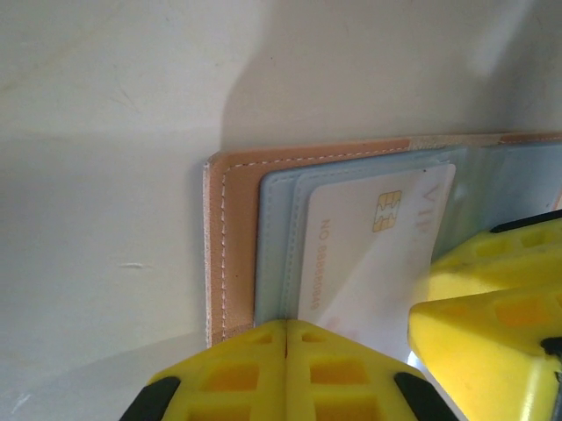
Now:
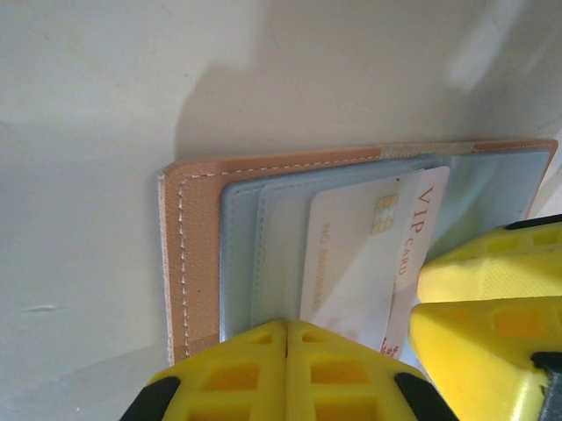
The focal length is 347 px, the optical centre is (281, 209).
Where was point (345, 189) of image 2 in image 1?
[394, 173]
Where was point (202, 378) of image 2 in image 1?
on the gripper
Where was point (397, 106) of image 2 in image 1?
[440, 100]
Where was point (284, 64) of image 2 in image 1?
[349, 56]
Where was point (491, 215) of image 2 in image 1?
[519, 210]
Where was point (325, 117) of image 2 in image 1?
[379, 107]
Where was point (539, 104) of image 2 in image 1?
out of view
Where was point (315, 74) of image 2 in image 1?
[374, 66]
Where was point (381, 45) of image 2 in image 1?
[431, 43]
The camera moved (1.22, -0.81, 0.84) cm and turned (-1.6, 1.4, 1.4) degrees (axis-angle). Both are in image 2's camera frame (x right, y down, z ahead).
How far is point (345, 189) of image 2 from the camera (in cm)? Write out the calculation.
In image 1: (394, 173)
Lens distortion: small
With the camera's turn undone = (394, 173) rotated by (1.6, -1.4, -1.4) degrees = (384, 161)
Parallax in x = 384 - 345 = 39 px
Pixels from centre = 384 - 281 = 103 px
Depth = (focal length * move right - pixels from centre * move ahead) / parallax = (347 * 1.22 - 103 * 0.84) / 39 = (423.34 - 86.52) / 39 = 336.82 / 39 = 8.6 cm
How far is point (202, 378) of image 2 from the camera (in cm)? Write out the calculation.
In image 1: it moves with the camera, so can't triangulate
Depth: about 6.3 cm
